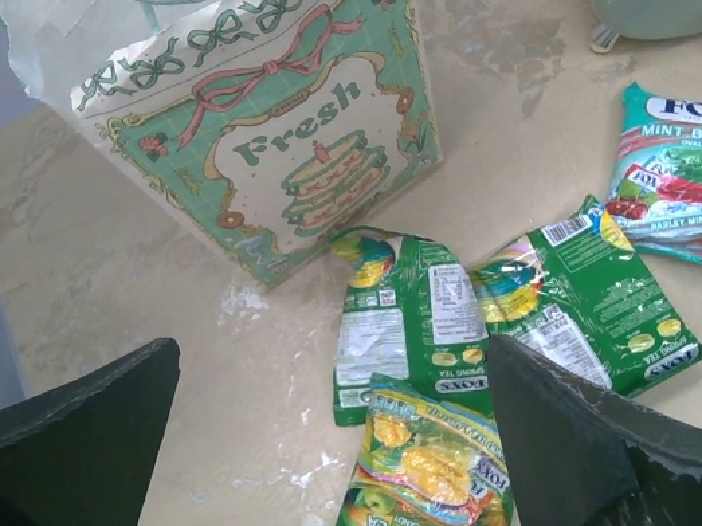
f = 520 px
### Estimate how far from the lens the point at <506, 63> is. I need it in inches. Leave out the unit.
19.9

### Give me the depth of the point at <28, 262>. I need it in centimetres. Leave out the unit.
53.4

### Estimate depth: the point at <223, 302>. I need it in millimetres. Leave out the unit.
479

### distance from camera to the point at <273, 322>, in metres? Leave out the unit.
0.464

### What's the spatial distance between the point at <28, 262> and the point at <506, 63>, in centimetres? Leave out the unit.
52.0

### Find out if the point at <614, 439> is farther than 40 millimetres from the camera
Yep

